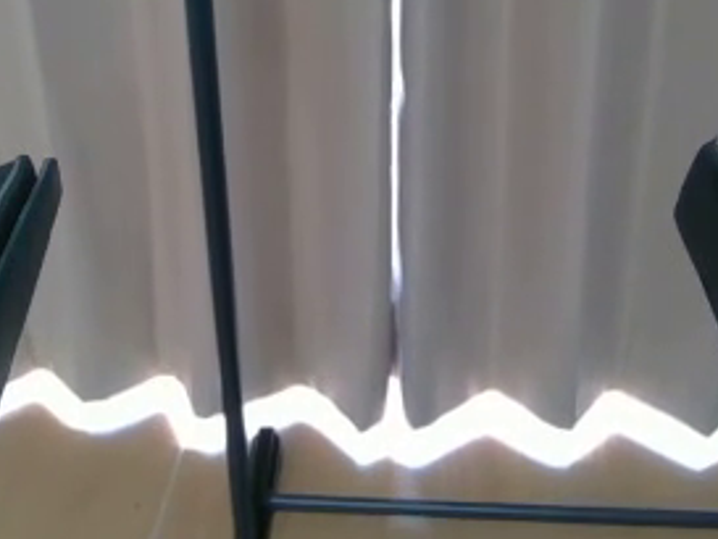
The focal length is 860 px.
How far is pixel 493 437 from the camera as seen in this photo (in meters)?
1.142

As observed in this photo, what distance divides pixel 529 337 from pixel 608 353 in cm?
10.3

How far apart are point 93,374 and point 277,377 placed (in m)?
0.252

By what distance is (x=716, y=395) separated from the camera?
1.097 meters

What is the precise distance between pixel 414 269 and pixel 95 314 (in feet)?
1.379

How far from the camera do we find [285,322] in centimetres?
112.7

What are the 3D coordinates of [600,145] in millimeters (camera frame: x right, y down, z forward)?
(258, -136, 935)

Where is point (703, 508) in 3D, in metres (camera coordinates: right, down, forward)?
(0.402, 0.280, 1.052)

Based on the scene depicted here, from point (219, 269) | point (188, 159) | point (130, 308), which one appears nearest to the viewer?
point (219, 269)

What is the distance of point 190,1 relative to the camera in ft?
2.115

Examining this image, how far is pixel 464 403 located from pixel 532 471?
0.121m

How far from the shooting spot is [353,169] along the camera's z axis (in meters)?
0.967

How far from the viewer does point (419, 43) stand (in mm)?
879

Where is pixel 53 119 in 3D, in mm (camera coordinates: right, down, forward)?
(-350, -172, 944)

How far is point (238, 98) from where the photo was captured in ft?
3.089

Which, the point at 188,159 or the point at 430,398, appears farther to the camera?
the point at 430,398

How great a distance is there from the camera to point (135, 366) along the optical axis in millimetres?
1162

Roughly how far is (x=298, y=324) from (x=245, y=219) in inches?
6.86

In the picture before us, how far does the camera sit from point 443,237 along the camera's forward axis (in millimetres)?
1012

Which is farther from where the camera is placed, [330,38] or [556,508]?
[556,508]

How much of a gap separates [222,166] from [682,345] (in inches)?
25.27

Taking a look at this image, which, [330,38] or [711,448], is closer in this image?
[330,38]

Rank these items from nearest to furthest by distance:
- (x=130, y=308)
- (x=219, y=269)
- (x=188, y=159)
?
(x=219, y=269) → (x=188, y=159) → (x=130, y=308)
